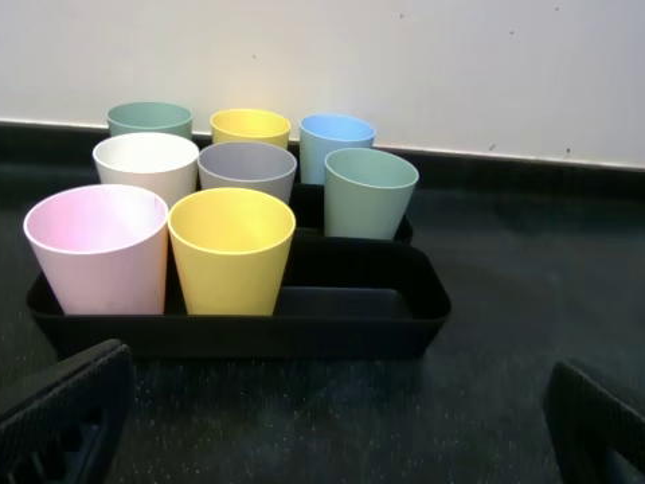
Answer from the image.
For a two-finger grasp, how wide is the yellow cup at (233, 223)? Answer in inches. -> Around 2.5 inches.
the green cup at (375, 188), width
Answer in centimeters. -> Around 6.5 centimeters.
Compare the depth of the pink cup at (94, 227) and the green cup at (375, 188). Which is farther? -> The green cup.
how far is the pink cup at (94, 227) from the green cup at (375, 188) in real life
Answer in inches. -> Around 7.4 inches.
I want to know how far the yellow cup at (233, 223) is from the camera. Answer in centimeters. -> Around 29.0 centimeters.
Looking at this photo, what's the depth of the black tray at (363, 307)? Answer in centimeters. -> Around 33.1 centimeters.
